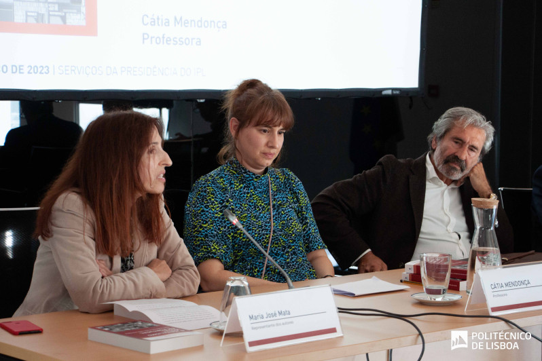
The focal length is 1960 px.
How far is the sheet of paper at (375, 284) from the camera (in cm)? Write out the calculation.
Opposite edges: (336, 294), (406, 285)
Physical size ~ 16.6 cm
Size in pixels = sqrt((406 - 336)**2 + (294 - 285)**2) = 71 px
Distance from the camera = focal length * physical size / size in pixels = 1960 * 16.6 / 71 = 458.3 cm
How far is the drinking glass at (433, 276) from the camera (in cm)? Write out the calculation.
Opposite edges: (435, 253), (433, 300)
Physical size ~ 10.7 cm
Size in pixels = sqrt((435 - 433)**2 + (300 - 253)**2) = 47 px
Distance from the camera = focal length * physical size / size in pixels = 1960 * 10.7 / 47 = 446.2 cm
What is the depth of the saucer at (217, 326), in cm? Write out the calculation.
Opposite edges: (210, 326), (225, 326)
Physical size ~ 3.3 cm
Size in pixels = 225 - 210 = 15 px
Distance from the camera = focal length * physical size / size in pixels = 1960 * 3.3 / 15 = 431.2 cm
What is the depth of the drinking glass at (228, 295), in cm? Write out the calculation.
Opposite edges: (248, 283), (219, 322)
Physical size ~ 10.1 cm
Size in pixels = sqrt((248 - 219)**2 + (322 - 283)**2) = 49 px
Distance from the camera = focal length * physical size / size in pixels = 1960 * 10.1 / 49 = 404.0 cm
